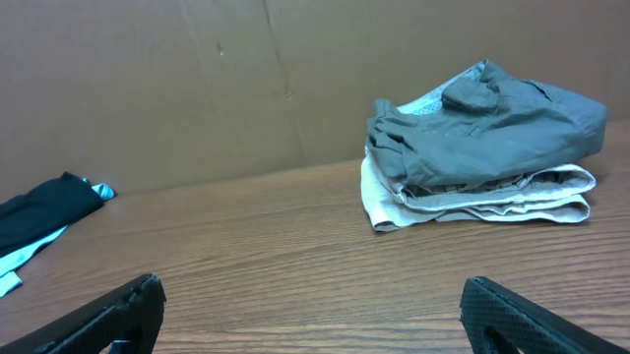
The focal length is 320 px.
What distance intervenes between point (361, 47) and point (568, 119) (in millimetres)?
328

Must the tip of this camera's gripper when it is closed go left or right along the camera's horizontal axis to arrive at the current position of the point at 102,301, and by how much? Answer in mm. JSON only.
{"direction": "left", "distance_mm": 48}

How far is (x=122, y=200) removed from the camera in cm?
69.7

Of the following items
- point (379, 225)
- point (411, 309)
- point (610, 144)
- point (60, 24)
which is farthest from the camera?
point (60, 24)

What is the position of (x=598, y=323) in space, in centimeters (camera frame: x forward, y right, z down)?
(25.2, 22.8, 11.8)

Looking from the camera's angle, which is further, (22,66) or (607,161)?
(22,66)

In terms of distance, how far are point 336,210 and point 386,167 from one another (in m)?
0.11

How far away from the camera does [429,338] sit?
0.884 feet

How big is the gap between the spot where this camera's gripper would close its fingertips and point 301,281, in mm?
281

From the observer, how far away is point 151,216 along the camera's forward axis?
1.940 feet

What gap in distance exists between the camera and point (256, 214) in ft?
1.70

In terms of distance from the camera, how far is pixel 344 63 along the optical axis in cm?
57.8

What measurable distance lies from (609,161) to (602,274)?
247mm

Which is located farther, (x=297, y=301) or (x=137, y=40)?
(x=137, y=40)

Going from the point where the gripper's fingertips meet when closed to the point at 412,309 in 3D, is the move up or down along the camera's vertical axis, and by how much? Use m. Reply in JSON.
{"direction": "down", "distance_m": 0.091}

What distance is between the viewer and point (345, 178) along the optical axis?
0.57 m

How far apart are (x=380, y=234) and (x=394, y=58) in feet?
1.09

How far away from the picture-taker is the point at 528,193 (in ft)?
1.25

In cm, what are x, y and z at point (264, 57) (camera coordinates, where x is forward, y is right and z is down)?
(58.0, -8.7, -21.5)

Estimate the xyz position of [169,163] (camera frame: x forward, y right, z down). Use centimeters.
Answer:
(68.1, -30.5, -2.5)

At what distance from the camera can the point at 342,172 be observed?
0.59 meters

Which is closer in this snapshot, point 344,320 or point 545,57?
point 344,320

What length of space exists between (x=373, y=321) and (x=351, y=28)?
0.47m

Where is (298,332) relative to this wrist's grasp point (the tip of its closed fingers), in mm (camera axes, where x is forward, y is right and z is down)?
(207, -13, 115)

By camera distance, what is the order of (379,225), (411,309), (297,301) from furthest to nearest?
(379,225)
(297,301)
(411,309)

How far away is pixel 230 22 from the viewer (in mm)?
554

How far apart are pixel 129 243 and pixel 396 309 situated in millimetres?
439
